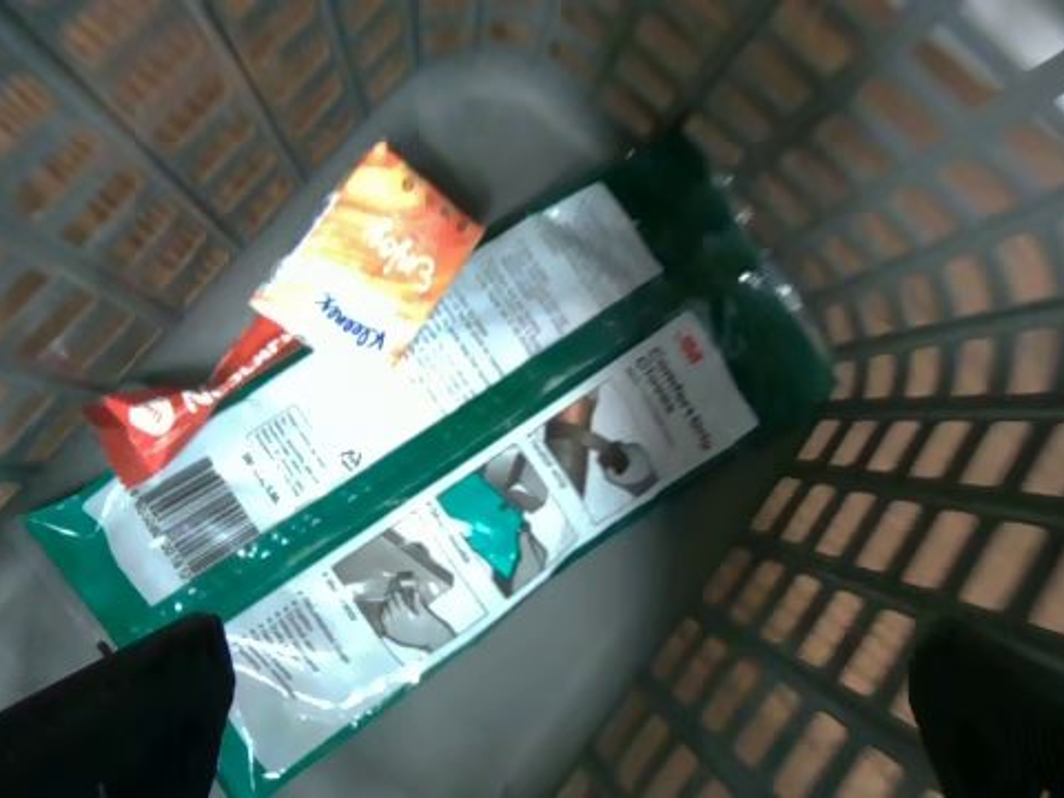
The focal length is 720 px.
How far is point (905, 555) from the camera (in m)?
0.223
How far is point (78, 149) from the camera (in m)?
0.172
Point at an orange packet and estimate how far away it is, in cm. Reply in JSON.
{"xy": [351, 291], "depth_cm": 25.3}
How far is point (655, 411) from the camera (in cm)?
30.4
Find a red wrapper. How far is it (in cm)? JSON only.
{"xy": [145, 422], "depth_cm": 25.2}
